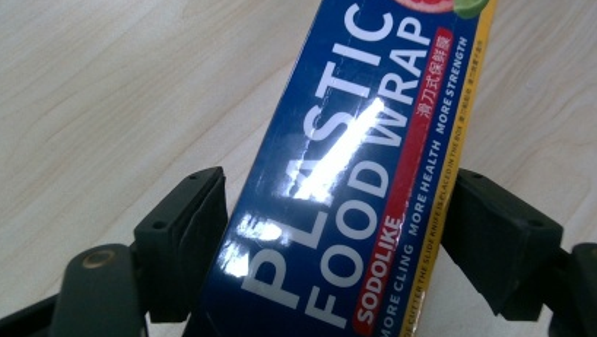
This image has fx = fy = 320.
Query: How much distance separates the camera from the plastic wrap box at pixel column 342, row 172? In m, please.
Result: 0.079
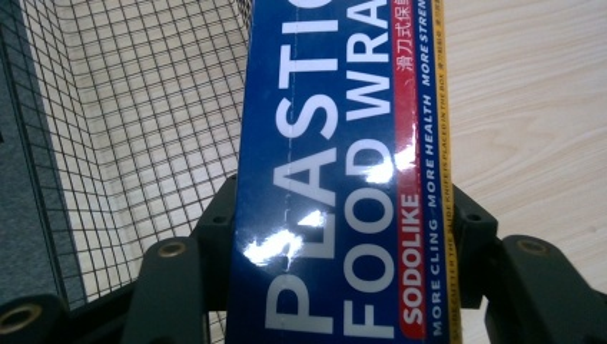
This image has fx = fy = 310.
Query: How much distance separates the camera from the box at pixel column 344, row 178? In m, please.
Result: 0.073
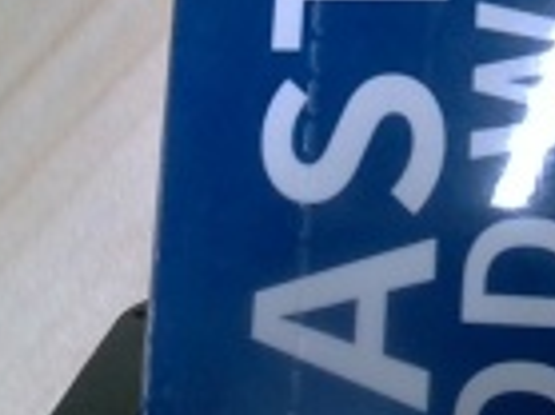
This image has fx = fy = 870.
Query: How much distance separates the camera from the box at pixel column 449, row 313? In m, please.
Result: 0.066
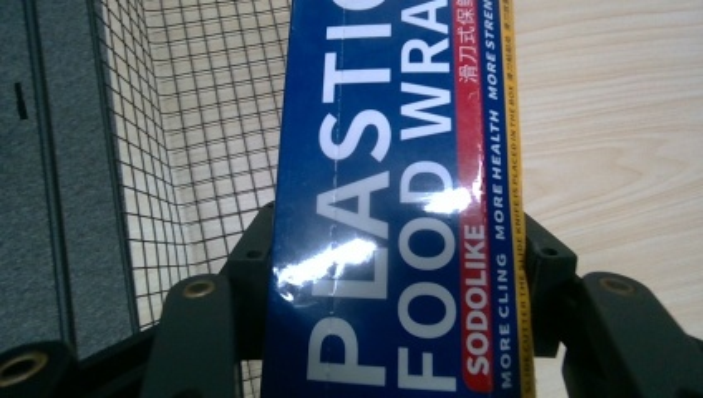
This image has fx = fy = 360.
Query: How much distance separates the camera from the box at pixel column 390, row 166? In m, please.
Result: 0.075
